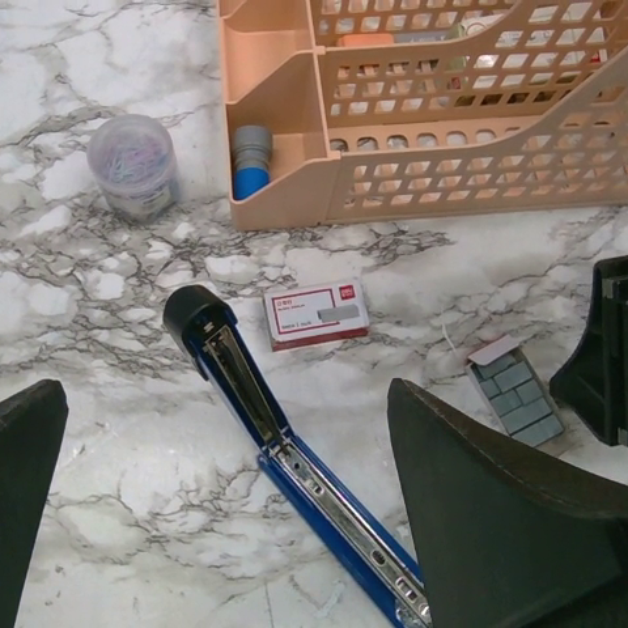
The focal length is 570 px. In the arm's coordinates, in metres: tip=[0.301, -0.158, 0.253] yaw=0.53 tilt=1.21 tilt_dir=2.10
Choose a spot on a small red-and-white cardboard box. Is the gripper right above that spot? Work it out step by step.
Small red-and-white cardboard box: pixel (314, 313)
Where the gripper would land: (237, 470)
Gap right in the image ≈ 0.053 m
Gap up in the image ≈ 0.103 m
Image right, in the arm's axes = (cos(yaw), sin(yaw)) = (cos(0.53), sin(0.53)) = (0.863, 0.506)
Image up, in the arm's axes = (-sin(yaw), cos(yaw)) = (-0.506, 0.863)
Move = gap right × image right + gap up × image up = 0.053 × (0.863, 0.506) + 0.103 × (-0.506, 0.863) = (-0.006, 0.116) m
Goal = tip + move = (0.301, -0.158) + (-0.006, 0.116) = (0.295, -0.042) m
Distance to move = √((-0.006)² + 0.116²) = 0.116 m
Lined up (within 0.02 m)? 0.116 ≥ 0.02, so no
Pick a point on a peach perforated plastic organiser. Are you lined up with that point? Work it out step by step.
Peach perforated plastic organiser: pixel (488, 121)
Where the gripper would land: (237, 470)
Gap right in the image ≈ 0.198 m
Gap up in the image ≈ 0.267 m
Image right, in the arm's axes = (cos(yaw), sin(yaw)) = (cos(0.53), sin(0.53)) = (0.863, 0.506)
Image up, in the arm's axes = (-sin(yaw), cos(yaw)) = (-0.506, 0.863)
Move = gap right × image right + gap up × image up = 0.198 × (0.863, 0.506) + 0.267 × (-0.506, 0.863) = (0.036, 0.331) m
Goal = tip + move = (0.301, -0.158) + (0.036, 0.331) = (0.337, 0.173) m
Distance to move = √(0.036² + 0.331²) = 0.333 m
Lined up (within 0.02 m)? 0.333 ≥ 0.02, so no
